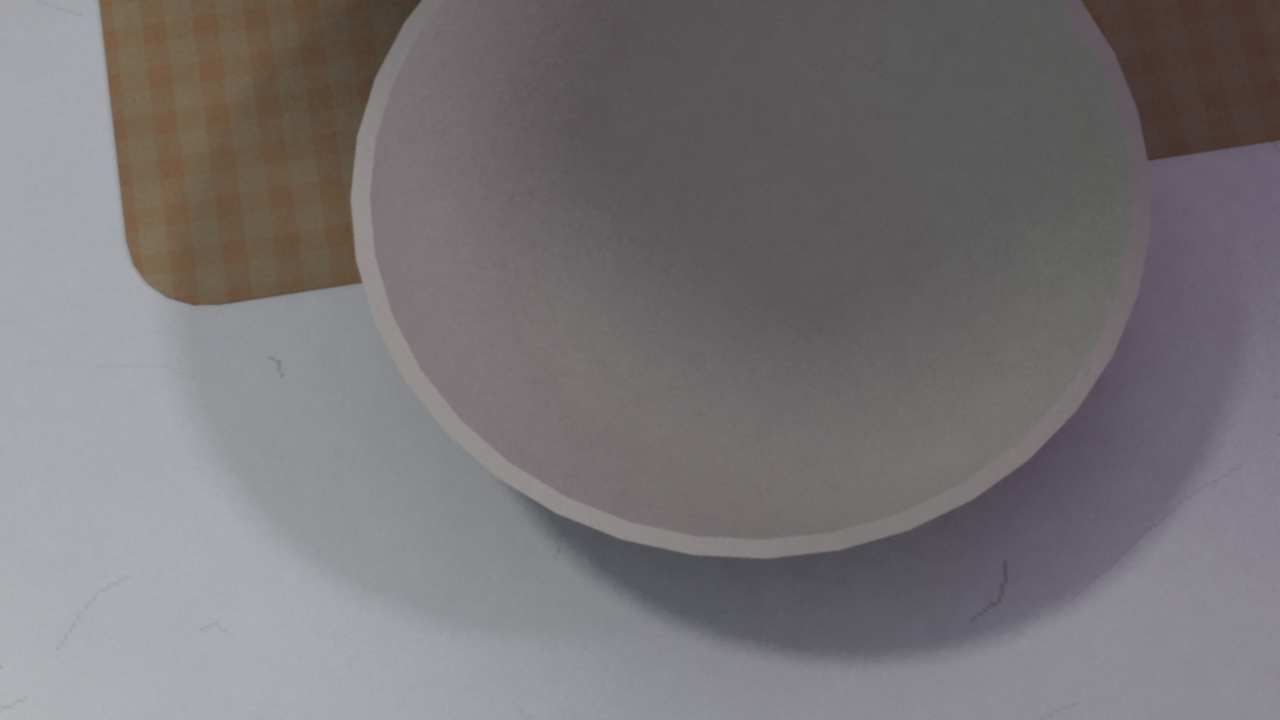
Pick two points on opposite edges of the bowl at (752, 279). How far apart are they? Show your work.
Physical size ≈ 12.0 cm
Endpoints: (362, 279), (1140, 279)
Size in pixels = 1140 - 362 = 778 px
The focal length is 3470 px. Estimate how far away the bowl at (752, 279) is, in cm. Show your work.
Distance from the camera = focal length · physical size / size in pixels = 3470 · 12.0 / 778 = 53.5 cm
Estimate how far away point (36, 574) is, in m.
0.553
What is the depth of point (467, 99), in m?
0.566
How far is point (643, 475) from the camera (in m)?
0.545
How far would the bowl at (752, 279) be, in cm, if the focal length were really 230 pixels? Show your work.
Distance from the camera = focal length · physical size / size in pixels = 230 · 12.0 / 778 = 3.5 cm
